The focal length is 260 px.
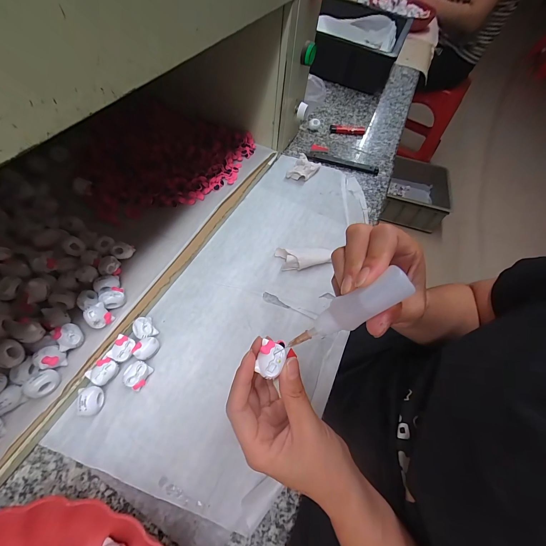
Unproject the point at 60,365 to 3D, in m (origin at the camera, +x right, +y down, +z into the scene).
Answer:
(-0.213, 0.092, 0.260)

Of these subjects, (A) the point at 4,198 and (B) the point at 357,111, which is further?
(B) the point at 357,111

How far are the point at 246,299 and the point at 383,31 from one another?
50.09 inches

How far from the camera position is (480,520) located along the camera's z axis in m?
0.169

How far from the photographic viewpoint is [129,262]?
334 mm

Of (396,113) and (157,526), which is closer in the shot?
(157,526)

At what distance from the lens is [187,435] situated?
257mm

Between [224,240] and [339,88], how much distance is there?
26.36 inches

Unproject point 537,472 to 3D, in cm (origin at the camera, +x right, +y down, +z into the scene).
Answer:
(16.6, 12.5, 16.3)

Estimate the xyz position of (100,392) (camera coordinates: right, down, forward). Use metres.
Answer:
(-0.171, 0.119, 0.258)

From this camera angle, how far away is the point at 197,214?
0.381 metres

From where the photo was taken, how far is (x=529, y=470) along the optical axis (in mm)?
166

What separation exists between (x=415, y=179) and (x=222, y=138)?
209.2 centimetres

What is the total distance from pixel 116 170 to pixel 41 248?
0.165 meters

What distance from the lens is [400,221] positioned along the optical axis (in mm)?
1749

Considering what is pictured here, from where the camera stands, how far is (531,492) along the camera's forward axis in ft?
0.524

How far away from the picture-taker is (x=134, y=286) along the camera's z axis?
0.315 m

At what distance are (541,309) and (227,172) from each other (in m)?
0.419

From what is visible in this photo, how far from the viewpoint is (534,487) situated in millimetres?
160

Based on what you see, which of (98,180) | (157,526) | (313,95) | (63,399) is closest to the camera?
(157,526)

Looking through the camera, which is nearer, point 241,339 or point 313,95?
point 241,339

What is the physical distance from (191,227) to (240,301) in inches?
5.12

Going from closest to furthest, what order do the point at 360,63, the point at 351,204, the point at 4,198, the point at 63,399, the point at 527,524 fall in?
the point at 527,524
the point at 63,399
the point at 4,198
the point at 351,204
the point at 360,63
